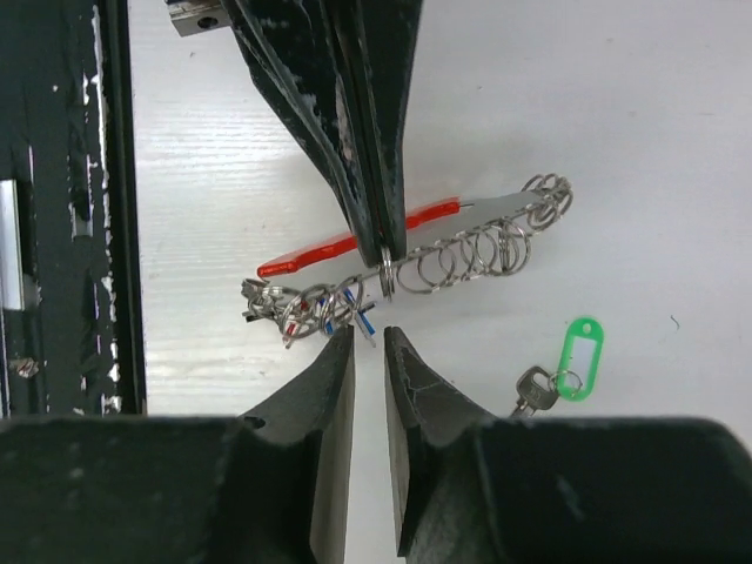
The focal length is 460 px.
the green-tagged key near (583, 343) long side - 0.049 m
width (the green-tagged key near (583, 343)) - 0.023 m
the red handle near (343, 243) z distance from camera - 0.253 m
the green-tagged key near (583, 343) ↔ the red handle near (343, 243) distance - 0.149 m
